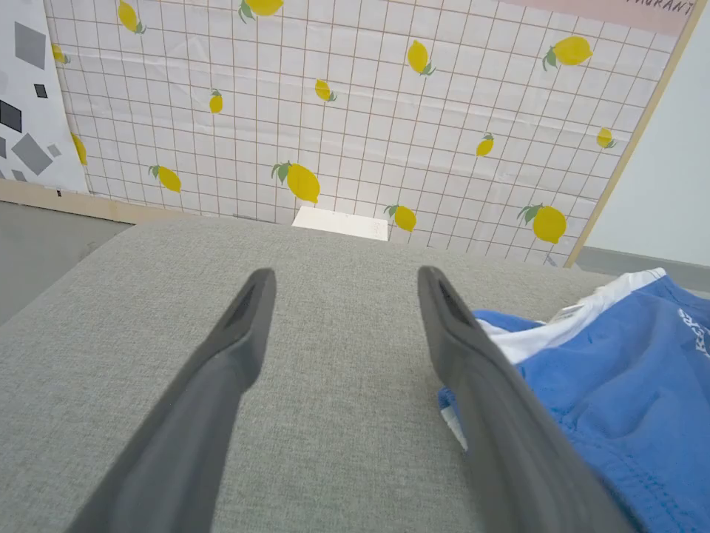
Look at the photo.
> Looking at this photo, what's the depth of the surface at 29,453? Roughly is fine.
17 cm
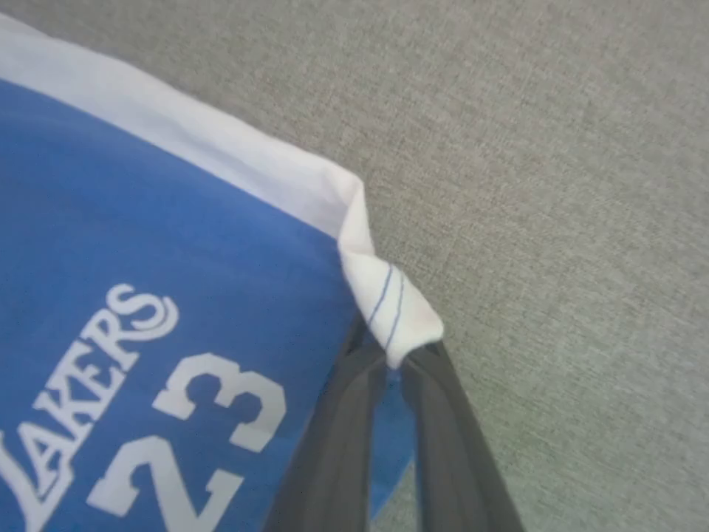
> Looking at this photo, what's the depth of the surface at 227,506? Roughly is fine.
9 cm
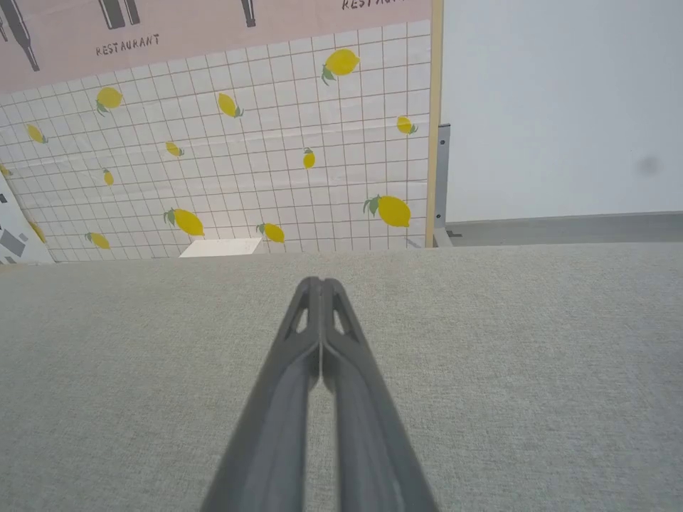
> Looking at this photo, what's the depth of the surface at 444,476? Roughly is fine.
19 cm
